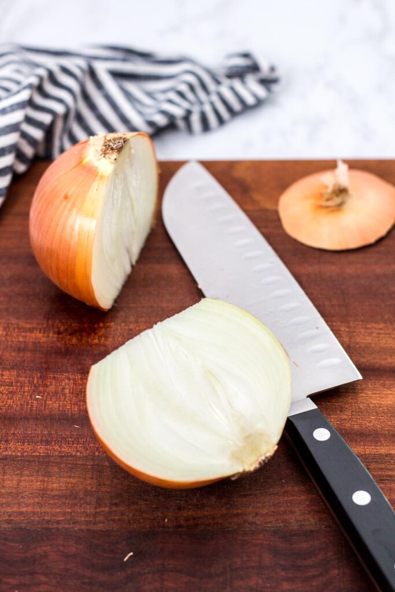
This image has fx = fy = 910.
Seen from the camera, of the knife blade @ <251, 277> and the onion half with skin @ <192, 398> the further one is the knife blade.
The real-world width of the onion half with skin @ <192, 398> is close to 89mm.
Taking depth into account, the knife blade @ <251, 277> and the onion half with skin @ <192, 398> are 100mm apart.
